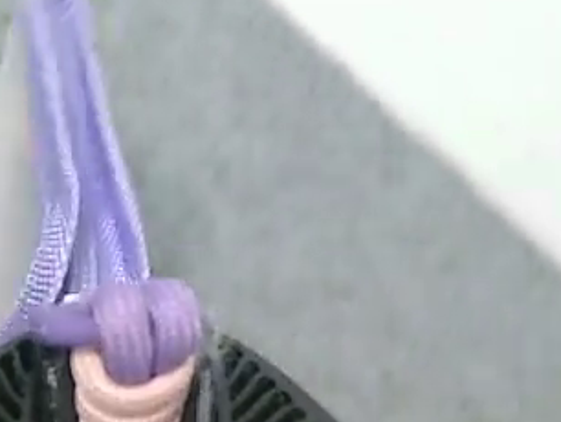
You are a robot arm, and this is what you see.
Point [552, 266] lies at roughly 23 inches from the camera.
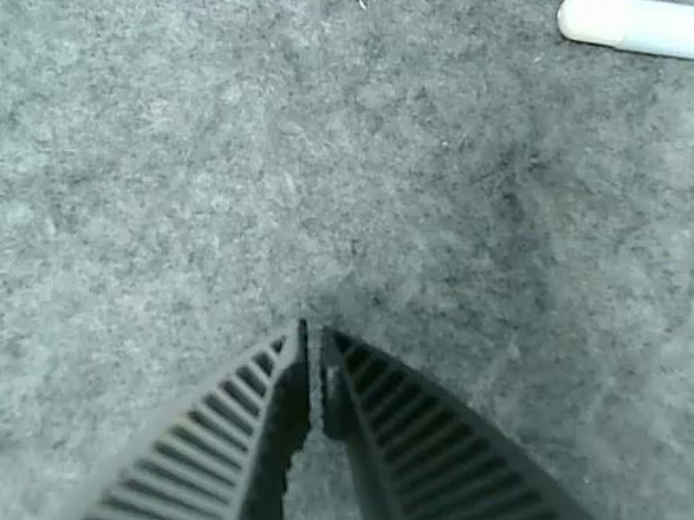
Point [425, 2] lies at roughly 7 inches from the camera.
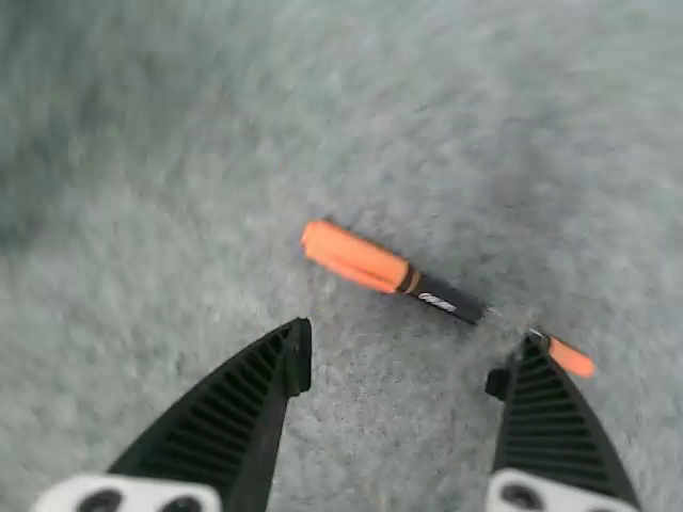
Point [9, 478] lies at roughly 7 inches from the camera.
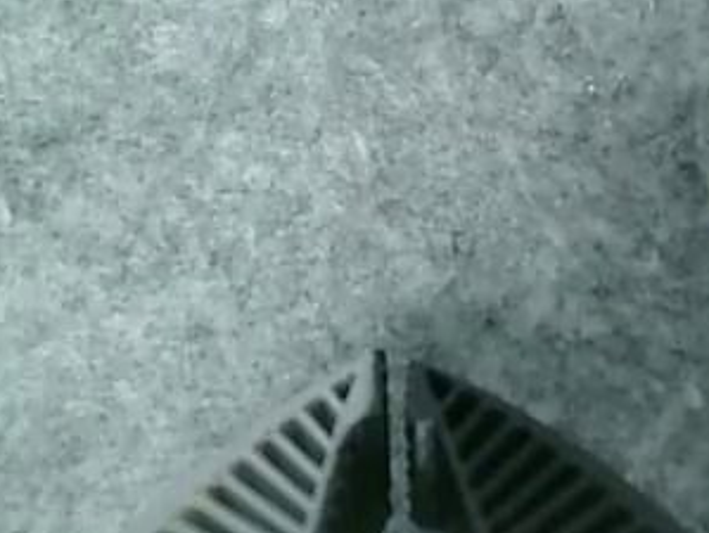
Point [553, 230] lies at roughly 6 inches from the camera.
